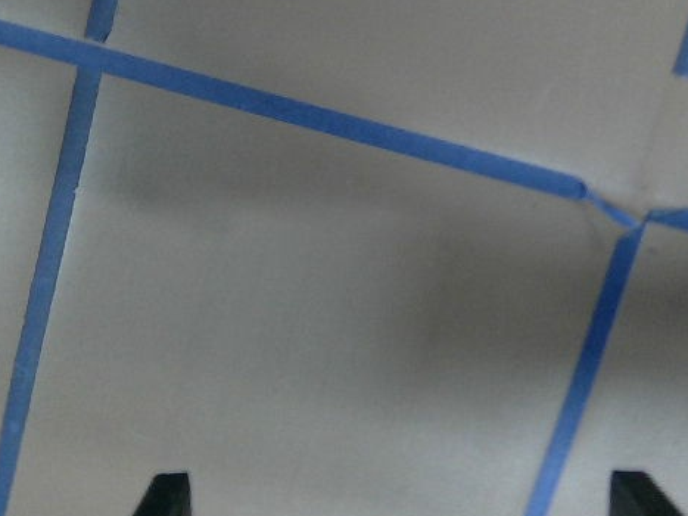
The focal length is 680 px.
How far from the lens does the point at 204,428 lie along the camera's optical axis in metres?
0.312

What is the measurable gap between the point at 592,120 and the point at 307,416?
0.180m

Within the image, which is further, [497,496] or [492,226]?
[497,496]

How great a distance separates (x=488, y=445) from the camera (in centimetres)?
31.3

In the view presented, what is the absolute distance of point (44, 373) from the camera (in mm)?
306

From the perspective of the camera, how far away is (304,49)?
28.1cm

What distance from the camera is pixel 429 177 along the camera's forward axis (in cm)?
29.0

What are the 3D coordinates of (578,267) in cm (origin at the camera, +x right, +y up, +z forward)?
(10.3, -0.4, 29.7)

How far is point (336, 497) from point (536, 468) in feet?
0.305

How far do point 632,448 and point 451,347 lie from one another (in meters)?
0.097

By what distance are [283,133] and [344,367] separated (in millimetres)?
107

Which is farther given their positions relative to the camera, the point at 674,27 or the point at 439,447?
the point at 439,447

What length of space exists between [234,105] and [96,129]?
0.059m

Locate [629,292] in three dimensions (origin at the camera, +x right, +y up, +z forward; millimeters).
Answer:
(126, -15, 300)

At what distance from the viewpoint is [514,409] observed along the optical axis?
1.016 ft

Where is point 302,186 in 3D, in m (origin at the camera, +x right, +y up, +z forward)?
(-0.018, 0.031, 0.291)

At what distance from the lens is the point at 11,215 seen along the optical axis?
293mm

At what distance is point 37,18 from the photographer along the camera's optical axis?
0.278 meters

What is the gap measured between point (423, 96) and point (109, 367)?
182 millimetres

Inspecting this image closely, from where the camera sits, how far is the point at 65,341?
30.4cm

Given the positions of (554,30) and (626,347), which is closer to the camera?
(554,30)
